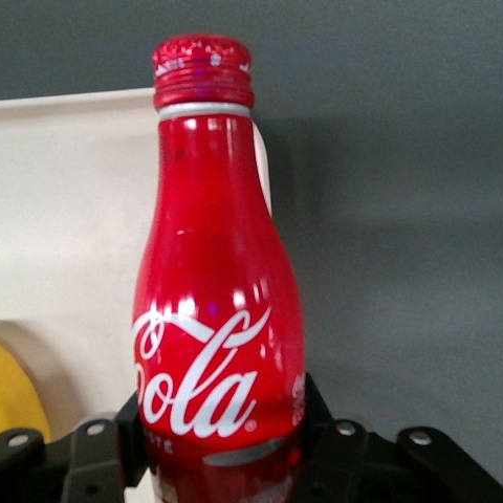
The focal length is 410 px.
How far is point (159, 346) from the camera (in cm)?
10.2
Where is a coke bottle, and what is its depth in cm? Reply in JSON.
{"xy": [214, 315], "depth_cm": 9.8}
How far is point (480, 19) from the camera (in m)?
0.186
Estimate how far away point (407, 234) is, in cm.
19.2
